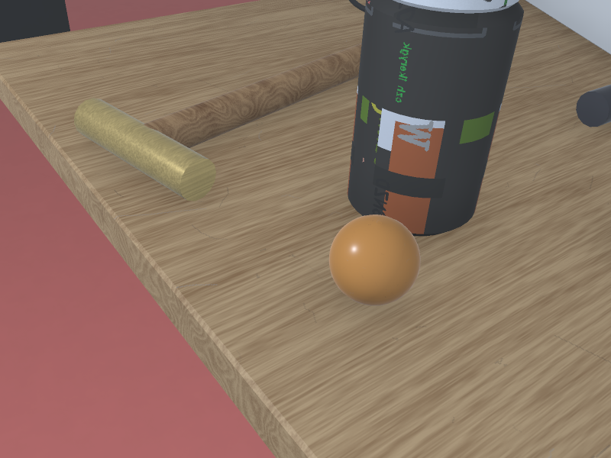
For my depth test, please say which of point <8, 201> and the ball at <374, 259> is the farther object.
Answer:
point <8, 201>
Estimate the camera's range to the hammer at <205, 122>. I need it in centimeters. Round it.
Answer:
41
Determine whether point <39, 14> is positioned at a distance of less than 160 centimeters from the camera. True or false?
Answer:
False.
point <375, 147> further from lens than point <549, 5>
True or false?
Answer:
False.
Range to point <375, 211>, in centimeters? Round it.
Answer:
34
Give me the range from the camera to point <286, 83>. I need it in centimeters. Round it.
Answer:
45
